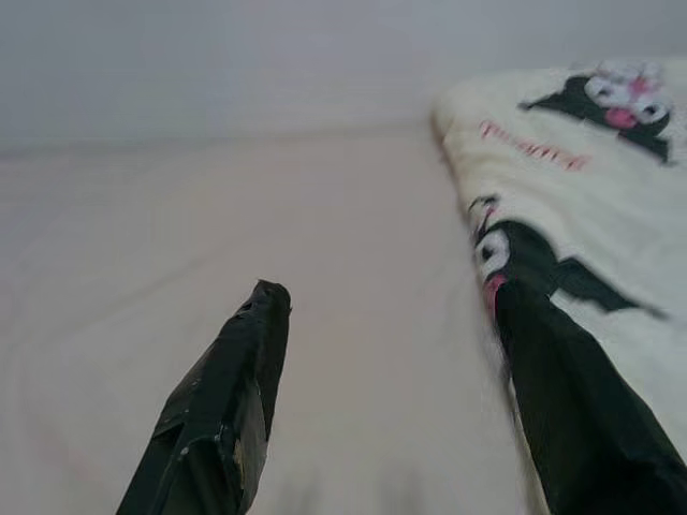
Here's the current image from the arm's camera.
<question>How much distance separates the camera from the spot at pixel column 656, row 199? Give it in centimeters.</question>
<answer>49.9</answer>
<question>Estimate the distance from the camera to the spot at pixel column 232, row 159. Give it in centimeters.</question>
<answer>78.3</answer>
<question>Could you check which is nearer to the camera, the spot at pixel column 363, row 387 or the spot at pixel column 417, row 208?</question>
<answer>spot at pixel column 363, row 387</answer>
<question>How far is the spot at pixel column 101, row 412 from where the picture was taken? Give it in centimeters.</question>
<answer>39.2</answer>
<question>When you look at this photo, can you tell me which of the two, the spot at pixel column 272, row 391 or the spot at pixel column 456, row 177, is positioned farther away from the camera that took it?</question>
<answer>spot at pixel column 456, row 177</answer>
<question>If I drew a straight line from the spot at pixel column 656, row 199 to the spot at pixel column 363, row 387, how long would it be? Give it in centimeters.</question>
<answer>40.0</answer>
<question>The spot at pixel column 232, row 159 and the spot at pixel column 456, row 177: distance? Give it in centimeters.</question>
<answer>39.6</answer>
